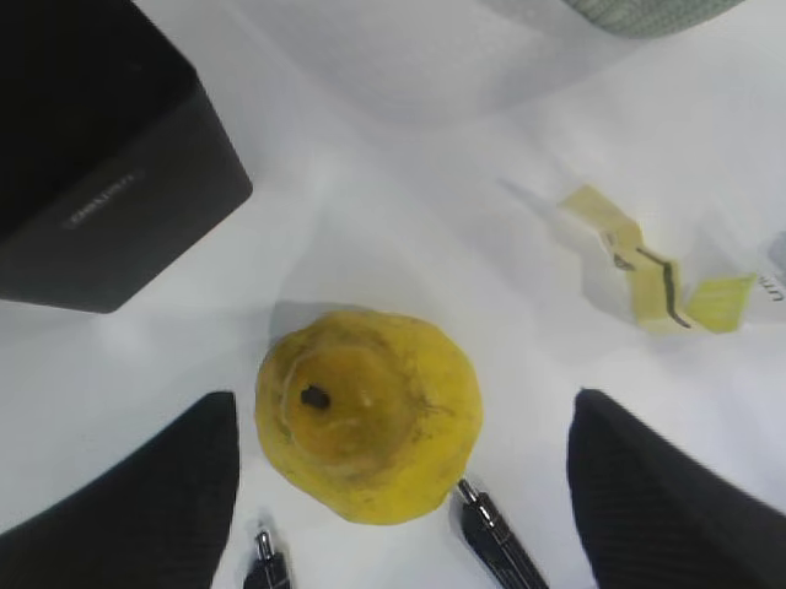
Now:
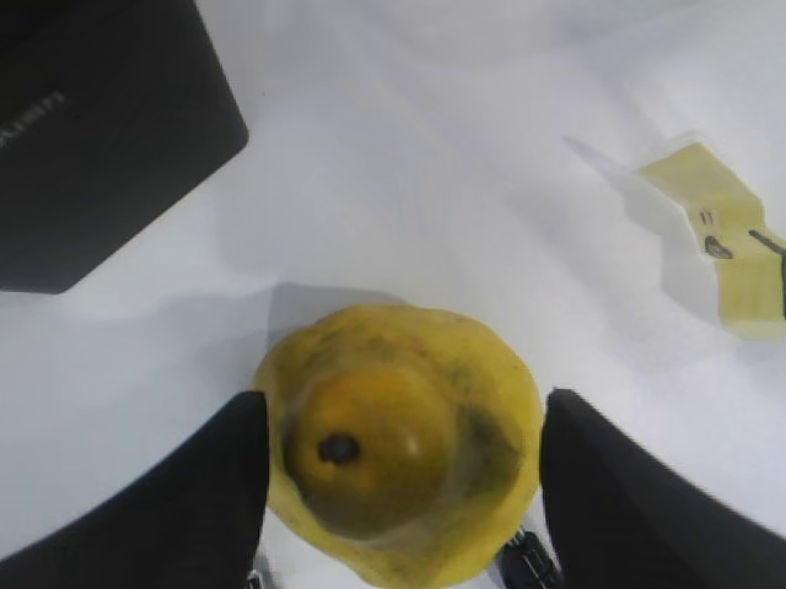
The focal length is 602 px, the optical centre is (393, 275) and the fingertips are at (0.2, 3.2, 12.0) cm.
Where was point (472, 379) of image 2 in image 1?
[417, 360]
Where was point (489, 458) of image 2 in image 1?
[428, 414]
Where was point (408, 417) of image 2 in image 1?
[363, 378]
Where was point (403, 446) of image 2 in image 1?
[360, 401]
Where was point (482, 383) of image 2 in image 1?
[425, 363]
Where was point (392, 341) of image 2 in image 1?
[358, 334]
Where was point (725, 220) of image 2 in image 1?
[621, 240]
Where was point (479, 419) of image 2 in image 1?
[421, 387]
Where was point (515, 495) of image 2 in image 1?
[450, 444]
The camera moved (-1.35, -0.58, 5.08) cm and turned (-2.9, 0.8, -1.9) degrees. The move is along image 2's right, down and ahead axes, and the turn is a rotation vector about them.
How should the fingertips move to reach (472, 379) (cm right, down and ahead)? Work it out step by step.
Same point in image 1: (417, 360)
Lens distortion: small
Corrected for the turn = (417, 360) rotated by (2.9, -0.8, 1.9) degrees = (406, 330)
Shift in x = 406 − 472 = -66 px
Pixels from centre = 406 − 393 = 13 px
Depth = (focal length × move right − pixels from centre × move ahead) / shift = (602 × (-1.35) − 13 × 5.08) / (-66) = (-812.7 − 66.04) / (-66) = -878.74 / (-66) = 13.3 cm
Right of the camera = (x − centre x) × depth / focal length = (472 − 393) × 13.3 / 602 = 1.7 cm
Down from the camera = (y − centre y) × depth / focal length = (379 − 275) × 13.3 / 602 = 2.3 cm
Offset = (right, down, depth) − fingertips = (1.7, 2.3, 13.3) − (0.2, 3.2, 12.0) = (1.5, -0.9, 1.3) cm
Between the fingers? maybe
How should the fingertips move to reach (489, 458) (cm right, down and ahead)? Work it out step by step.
Same point in image 1: (428, 414)
Lens distortion: small
Corrected for the turn = (428, 414) rotated by (2.9, -0.8, 1.9) degrees = (415, 383)
Shift in y = 383 − 458 = -75 px
Pixels from centre = 383 − 275 = 108 px
Depth = (focal length × move down − pixels from centre × move ahead) / shift = (602 × (-0.58) − 108 × 5.08) / (-75) = (-349.16 − 548.64) / (-75) = -897.8 / (-75) = 12.0 cm
Right of the camera = (x − centre x) × depth / focal length = (489 − 393) × 12.0 / 602 = 1.9 cm
Down from the camera = (y − centre y) × depth / focal length = (458 − 275) × 12.0 / 602 = 3.6 cm
Offset = (right, down, depth) − fingertips = (1.9, 3.6, 12.0) − (0.2, 3.2, 12.0) = (1.7, 0.4, 0.0) cm
Between the fingers? yes
